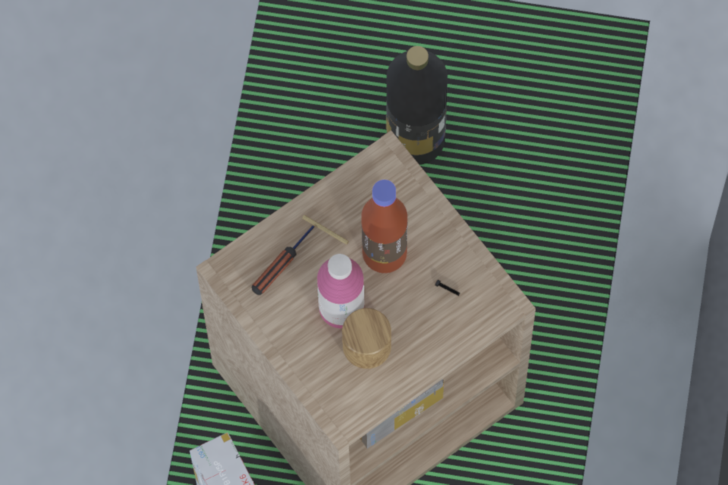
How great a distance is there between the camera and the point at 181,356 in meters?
5.669

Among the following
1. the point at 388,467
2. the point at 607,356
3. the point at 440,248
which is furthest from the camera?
the point at 607,356

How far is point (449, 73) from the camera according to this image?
4.845 metres

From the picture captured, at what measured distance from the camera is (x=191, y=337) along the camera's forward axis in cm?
568.0

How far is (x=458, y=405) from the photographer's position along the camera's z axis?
14.550 ft

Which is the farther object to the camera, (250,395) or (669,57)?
(669,57)

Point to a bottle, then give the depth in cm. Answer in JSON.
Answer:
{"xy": [340, 289], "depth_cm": 413.6}

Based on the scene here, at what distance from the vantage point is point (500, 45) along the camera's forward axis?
4.860 meters

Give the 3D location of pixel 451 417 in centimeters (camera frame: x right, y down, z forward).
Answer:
(12.7, 25.3, 464.4)

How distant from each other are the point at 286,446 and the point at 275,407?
0.148m

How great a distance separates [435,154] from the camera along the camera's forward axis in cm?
478.6

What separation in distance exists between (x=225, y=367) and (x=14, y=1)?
4.961 ft

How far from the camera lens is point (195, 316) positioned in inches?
224.17

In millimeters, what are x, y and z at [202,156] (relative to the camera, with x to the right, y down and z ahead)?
(-291, -155, 5798)

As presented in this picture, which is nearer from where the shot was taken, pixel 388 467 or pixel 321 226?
pixel 321 226

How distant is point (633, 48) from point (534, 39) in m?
0.151

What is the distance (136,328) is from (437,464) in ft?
3.879

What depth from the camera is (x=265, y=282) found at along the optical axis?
4.262m
